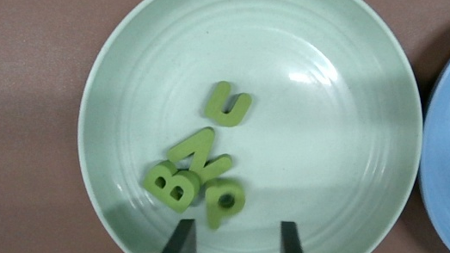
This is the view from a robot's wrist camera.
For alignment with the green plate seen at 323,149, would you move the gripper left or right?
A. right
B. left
A
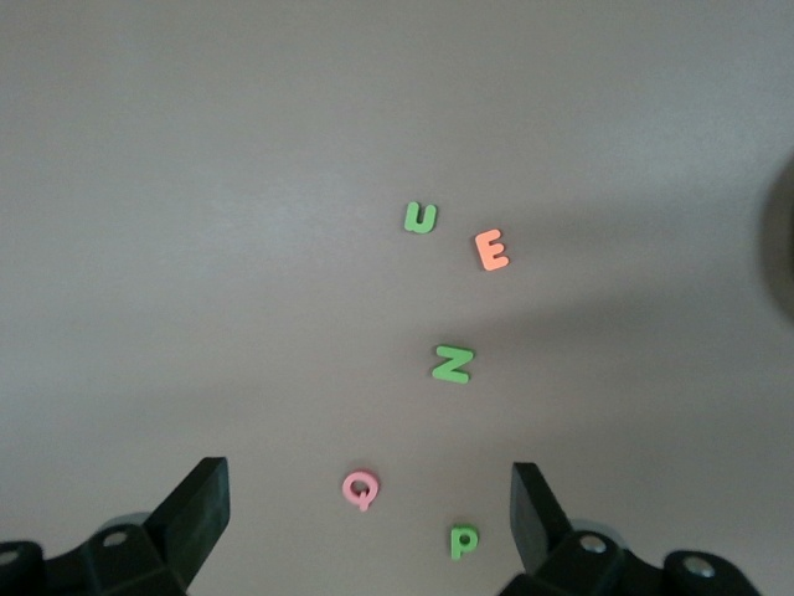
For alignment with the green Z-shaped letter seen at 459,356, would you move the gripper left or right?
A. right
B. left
A
